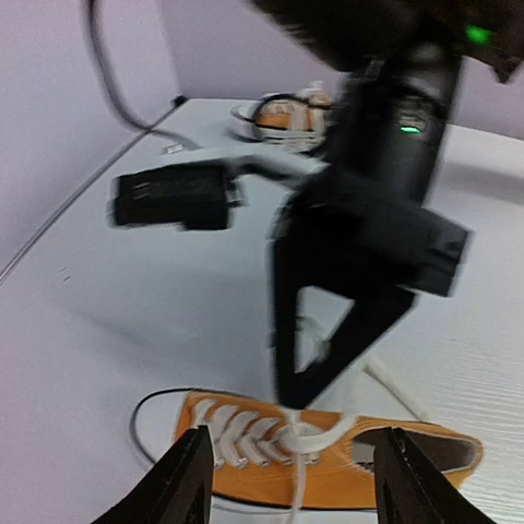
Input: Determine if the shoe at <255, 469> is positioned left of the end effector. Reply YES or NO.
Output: YES
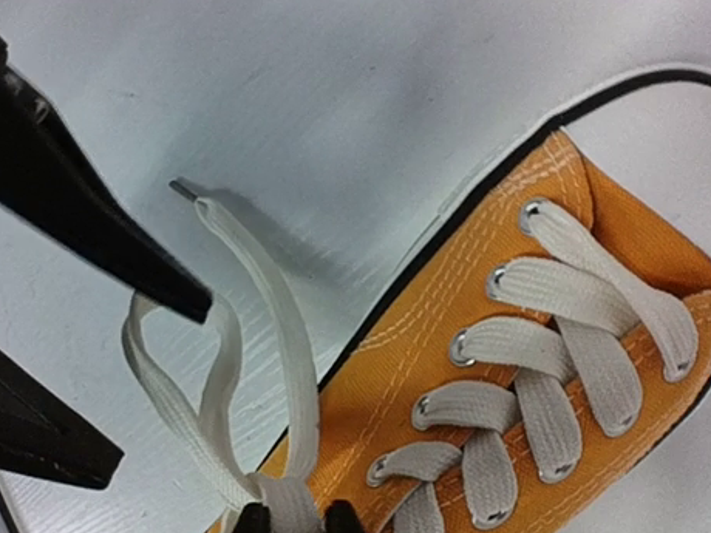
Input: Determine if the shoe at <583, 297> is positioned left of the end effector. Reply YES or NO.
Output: NO
